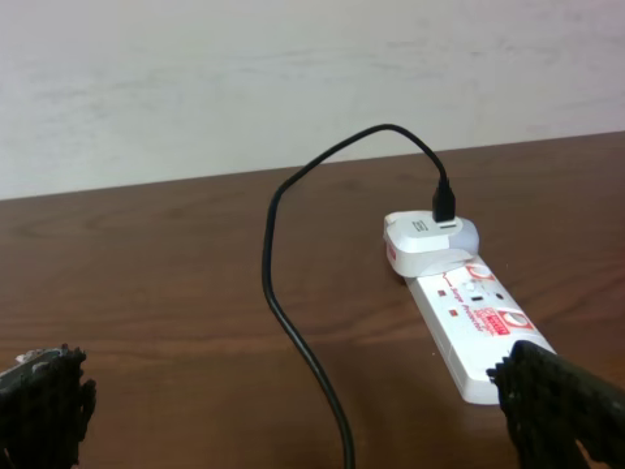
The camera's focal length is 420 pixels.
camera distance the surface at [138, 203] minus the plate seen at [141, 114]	Plate not found.
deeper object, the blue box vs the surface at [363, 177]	Not visible.
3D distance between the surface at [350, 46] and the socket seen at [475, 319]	388 mm.
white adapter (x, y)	[423, 237]
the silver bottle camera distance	Can't see any silver bottle.
